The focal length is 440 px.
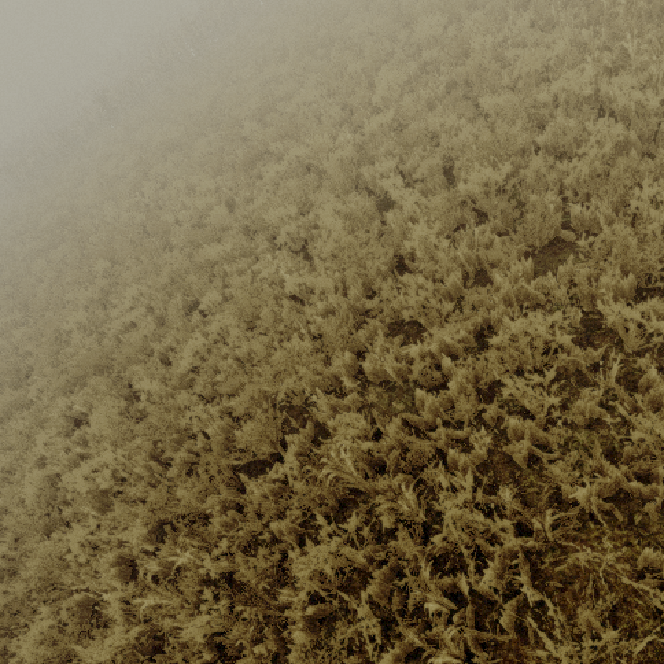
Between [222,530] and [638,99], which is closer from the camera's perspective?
[222,530]

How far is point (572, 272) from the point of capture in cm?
465

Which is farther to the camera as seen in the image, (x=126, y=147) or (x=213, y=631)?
(x=126, y=147)

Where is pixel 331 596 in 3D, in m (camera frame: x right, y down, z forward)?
(-0.01, 2.36, 3.76)

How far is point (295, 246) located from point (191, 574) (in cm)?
522

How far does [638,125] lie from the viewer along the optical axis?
214 inches

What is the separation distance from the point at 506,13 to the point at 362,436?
940cm

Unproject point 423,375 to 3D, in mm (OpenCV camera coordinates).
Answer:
(952, 469, 4614)

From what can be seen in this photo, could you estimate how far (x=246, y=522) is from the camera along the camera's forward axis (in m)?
4.66

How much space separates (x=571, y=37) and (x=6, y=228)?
23.4 m

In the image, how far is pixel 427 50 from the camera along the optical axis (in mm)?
9179

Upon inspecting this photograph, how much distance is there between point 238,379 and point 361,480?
2.50 metres

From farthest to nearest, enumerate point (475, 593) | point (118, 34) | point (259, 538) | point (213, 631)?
point (118, 34) → point (259, 538) → point (213, 631) → point (475, 593)

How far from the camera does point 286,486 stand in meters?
4.55

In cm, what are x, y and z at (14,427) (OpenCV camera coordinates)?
(-544, 165, 727)

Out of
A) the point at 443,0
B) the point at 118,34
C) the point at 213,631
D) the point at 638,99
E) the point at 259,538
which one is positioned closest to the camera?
the point at 213,631

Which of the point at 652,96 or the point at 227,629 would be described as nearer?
the point at 227,629

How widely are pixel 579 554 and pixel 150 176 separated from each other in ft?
46.2

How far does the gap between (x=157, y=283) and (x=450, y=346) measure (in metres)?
5.97

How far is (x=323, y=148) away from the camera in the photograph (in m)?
8.42

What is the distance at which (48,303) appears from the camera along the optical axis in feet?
36.6

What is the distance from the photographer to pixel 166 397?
21.0 feet

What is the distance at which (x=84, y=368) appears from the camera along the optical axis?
7591 mm
